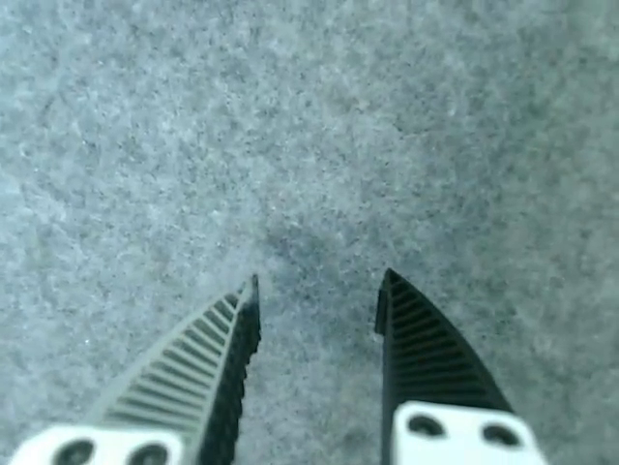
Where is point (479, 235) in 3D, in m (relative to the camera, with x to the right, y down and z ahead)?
(0.055, 0.000, 0.141)

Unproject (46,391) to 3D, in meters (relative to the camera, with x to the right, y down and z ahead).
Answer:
(-0.091, 0.054, 0.152)

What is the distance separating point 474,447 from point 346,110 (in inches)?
3.77

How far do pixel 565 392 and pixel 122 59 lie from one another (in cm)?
18.0

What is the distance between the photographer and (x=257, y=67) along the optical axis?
0.423 feet

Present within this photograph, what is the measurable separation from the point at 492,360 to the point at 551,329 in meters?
0.022

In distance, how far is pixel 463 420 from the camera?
0.248 feet

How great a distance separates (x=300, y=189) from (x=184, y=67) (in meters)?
0.049

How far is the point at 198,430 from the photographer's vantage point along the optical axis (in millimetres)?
80

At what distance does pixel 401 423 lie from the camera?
7.5 cm

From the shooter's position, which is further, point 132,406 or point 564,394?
point 564,394

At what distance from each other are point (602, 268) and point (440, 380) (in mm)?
89

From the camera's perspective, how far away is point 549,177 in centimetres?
13.7

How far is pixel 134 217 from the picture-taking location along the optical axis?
5.48 inches

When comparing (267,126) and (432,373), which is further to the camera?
(267,126)

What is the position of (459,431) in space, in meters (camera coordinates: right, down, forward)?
(0.026, 0.033, 0.074)

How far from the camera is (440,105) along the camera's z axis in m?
0.132

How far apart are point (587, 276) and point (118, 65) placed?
161 millimetres

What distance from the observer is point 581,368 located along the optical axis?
15.0 centimetres

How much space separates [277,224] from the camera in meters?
0.139
